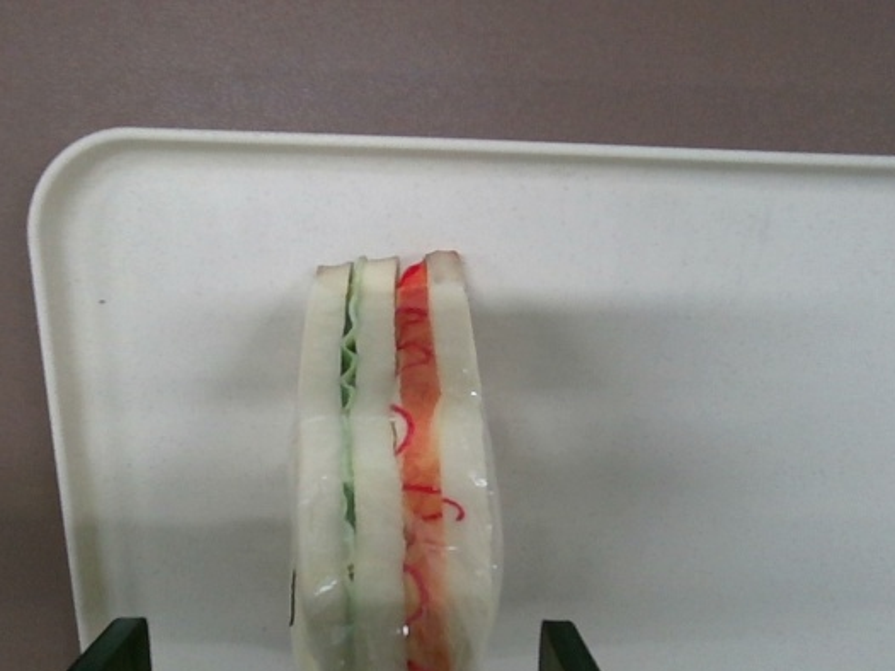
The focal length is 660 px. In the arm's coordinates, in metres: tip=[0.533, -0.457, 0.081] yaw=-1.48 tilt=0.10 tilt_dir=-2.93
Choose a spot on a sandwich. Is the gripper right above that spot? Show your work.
Sandwich: pixel (395, 528)
Spot straight below the gripper: (350, 629)
Gap right in the picture ~ 0.011 m
Gap up in the picture ~ 0.026 m
Picture right, in the arm's axes = (cos(yaw), sin(yaw)) = (cos(-1.48), sin(-1.48)) = (0.091, -0.996)
Picture up, in the arm's axes = (-sin(yaw), cos(yaw)) = (0.996, 0.091)
Move = gap right * picture right + gap up * picture up = 0.011 * (0.091, -0.996) + 0.026 * (0.996, 0.091) = (0.027, -0.009) m
Target = tip + move = (0.533, -0.457) + (0.027, -0.009) = (0.560, -0.466) m
Distance to move = sqrt(0.027**2 + (-0.009)**2) = 0.028 m
Lined up (within 0.02 m)? 0.028 >= 0.02, so no
